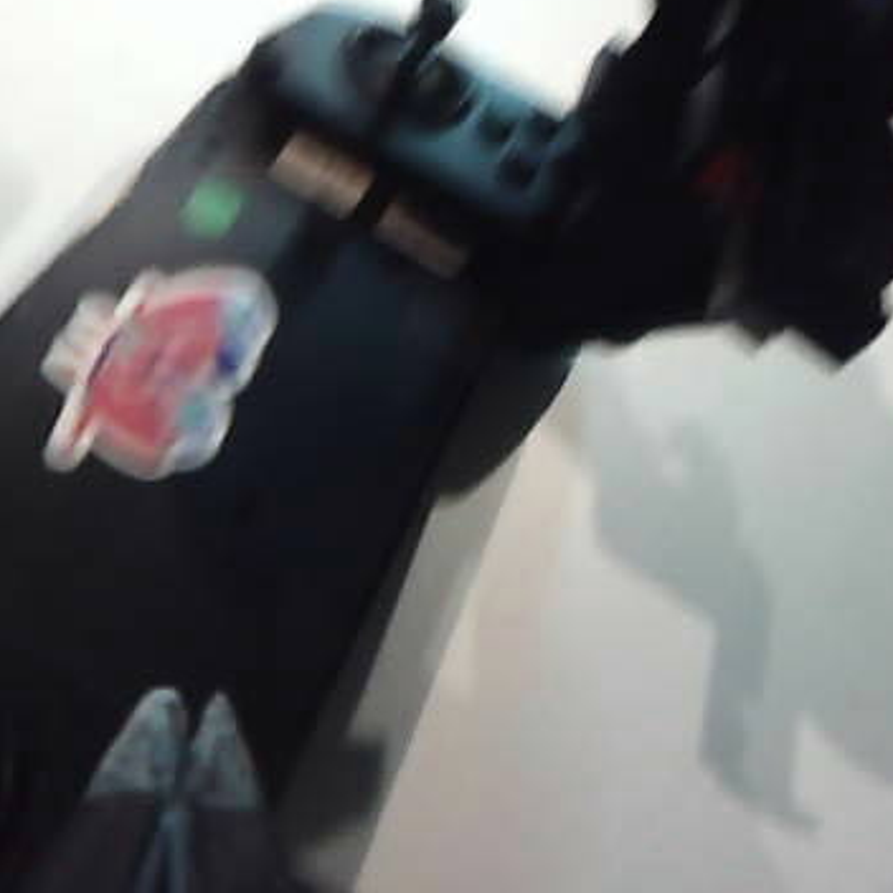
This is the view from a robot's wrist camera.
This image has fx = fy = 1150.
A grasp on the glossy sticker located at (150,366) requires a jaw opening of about 0.037 m.
